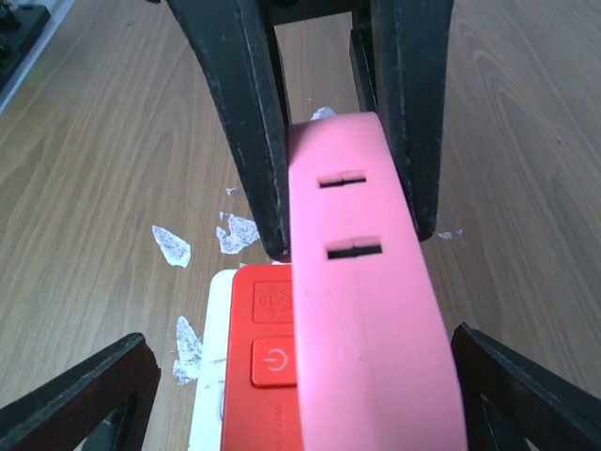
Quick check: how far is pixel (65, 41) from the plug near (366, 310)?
about 0.424 m
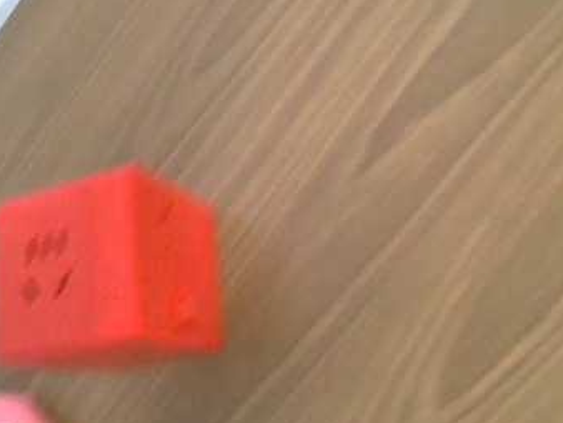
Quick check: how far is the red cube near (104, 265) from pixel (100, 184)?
about 0.028 m
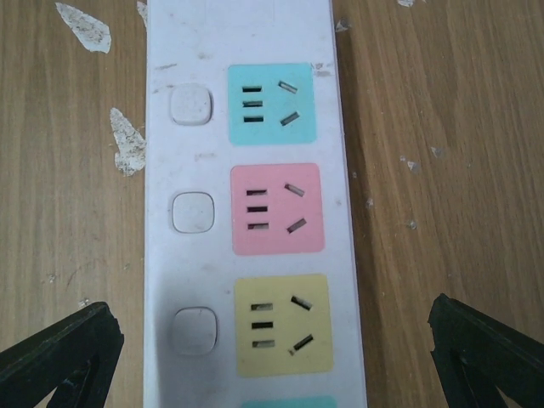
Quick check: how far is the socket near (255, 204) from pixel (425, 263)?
about 0.088 m
